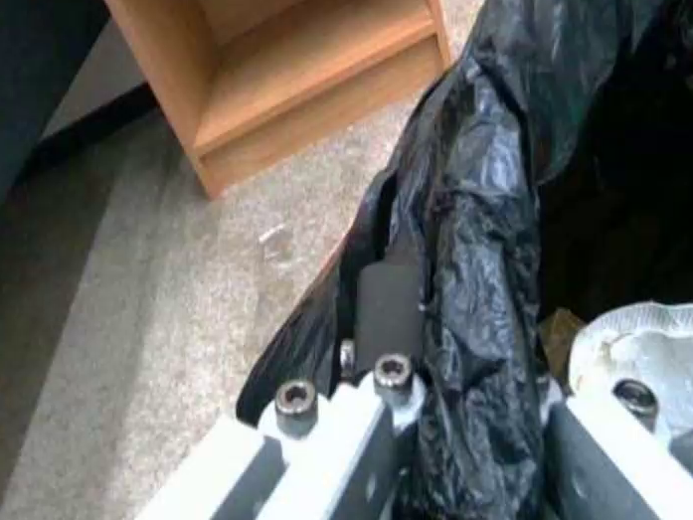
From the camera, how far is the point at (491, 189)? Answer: 99 mm or so.
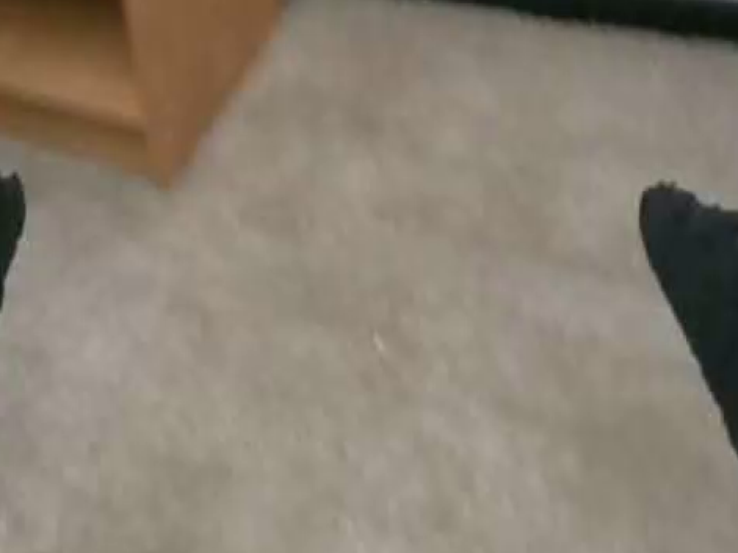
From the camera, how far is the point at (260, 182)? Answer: 810 mm or so.
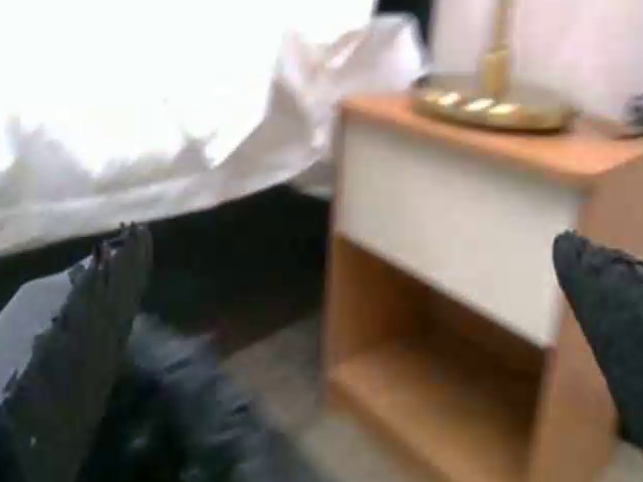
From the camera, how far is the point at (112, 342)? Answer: 103 mm or so.
